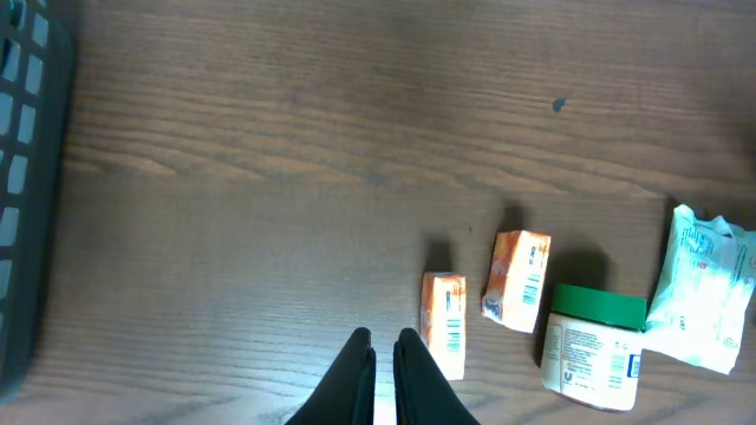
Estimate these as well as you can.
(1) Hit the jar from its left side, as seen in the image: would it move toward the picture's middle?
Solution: no
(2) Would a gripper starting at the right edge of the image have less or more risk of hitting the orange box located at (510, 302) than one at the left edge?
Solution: more
